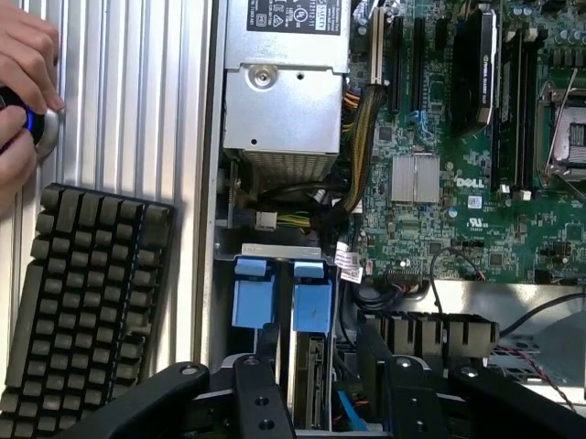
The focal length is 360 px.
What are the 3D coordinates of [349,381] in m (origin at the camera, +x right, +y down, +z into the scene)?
(0.040, 0.110, 0.250)

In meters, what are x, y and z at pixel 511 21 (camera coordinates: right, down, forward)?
(0.209, -0.193, 0.340)

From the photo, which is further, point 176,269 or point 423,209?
point 176,269

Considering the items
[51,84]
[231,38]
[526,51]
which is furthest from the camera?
[51,84]

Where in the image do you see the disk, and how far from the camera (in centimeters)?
(309,379), 20.8 centimeters

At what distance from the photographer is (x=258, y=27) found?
19.3 centimetres

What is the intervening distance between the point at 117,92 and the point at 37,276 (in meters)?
0.196

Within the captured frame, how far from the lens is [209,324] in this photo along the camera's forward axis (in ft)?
0.616

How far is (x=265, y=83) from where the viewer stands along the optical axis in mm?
194

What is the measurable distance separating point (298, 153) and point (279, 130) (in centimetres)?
1.6

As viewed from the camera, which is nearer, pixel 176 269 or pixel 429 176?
pixel 429 176

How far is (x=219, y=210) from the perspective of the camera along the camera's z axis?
0.217m

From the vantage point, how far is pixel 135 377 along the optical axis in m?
0.333

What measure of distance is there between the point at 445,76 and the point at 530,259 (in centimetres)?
19.3

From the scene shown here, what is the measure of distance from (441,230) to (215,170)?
0.239 m

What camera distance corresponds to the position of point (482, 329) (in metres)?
0.264

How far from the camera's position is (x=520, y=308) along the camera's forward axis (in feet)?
1.143

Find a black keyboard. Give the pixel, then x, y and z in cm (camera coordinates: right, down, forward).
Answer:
(87, 303), at (-18.8, 7.3, 32.8)

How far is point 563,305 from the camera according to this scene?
34.3 cm
